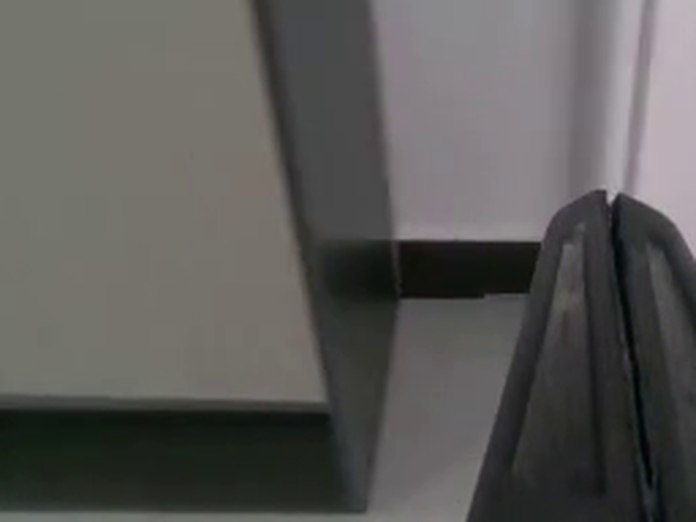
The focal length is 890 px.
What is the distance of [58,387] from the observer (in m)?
0.70

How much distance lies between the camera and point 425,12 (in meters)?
0.77

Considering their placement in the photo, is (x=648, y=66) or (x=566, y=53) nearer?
(x=648, y=66)

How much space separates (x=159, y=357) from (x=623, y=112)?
36.7 cm

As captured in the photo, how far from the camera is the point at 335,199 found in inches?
24.99

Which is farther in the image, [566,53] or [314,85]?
[566,53]

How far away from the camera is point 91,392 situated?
0.70 meters

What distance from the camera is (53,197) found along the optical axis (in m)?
0.58

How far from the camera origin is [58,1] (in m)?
0.49

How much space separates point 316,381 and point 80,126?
0.779 feet

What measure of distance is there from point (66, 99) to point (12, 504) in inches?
16.73

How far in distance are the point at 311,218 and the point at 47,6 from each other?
0.588ft

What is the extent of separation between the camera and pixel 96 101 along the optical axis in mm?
530

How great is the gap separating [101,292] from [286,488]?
0.855ft

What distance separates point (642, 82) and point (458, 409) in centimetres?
45.2

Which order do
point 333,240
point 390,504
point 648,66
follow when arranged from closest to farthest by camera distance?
1. point 648,66
2. point 333,240
3. point 390,504

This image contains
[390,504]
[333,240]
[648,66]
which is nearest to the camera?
[648,66]

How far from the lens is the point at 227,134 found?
1.735 ft

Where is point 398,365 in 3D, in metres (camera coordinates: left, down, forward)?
(-0.052, 0.105, 0.905)

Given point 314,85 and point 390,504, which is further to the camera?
point 390,504

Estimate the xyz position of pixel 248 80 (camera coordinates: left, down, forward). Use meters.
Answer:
(0.051, -0.098, 0.503)

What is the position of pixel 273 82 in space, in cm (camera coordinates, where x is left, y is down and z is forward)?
(3.8, -9.7, 50.2)

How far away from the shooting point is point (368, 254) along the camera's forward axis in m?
0.76
